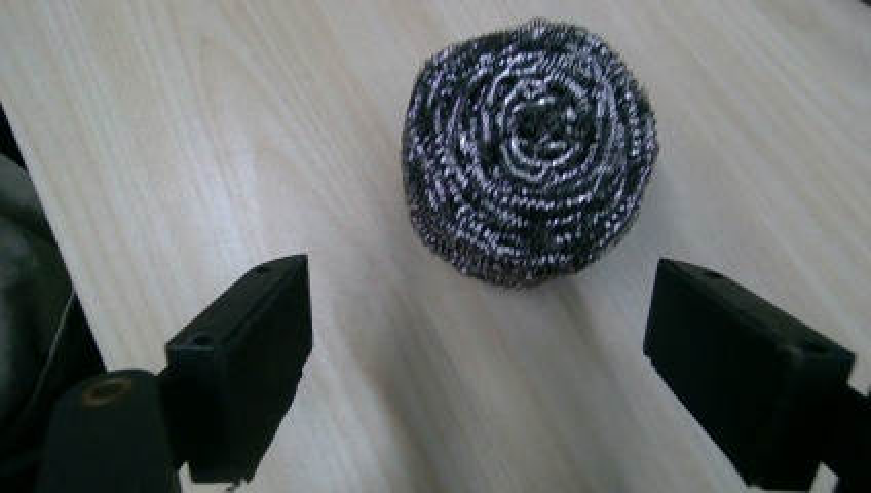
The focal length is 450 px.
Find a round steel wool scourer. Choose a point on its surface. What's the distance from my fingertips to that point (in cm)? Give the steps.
Where the fingertips would meet: pixel (470, 272), depth: about 11.2 cm
Round steel wool scourer: pixel (531, 148), depth: about 9.2 cm
Ahead = object depth - fingertip depth = 9.2 - 11.2 = -2.0 cm
Right of the fingertips: about 1.1 cm
Down from the fingertips: about -2.7 cm
Distance = sqrt(ahead^2 + right^2 + down^2) = sqrt((-2.0)^2 + 1.1^2 + (-2.7)^2) = 3.5 cm
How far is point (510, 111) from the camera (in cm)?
9.3
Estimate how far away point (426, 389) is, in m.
0.12
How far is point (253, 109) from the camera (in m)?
0.14
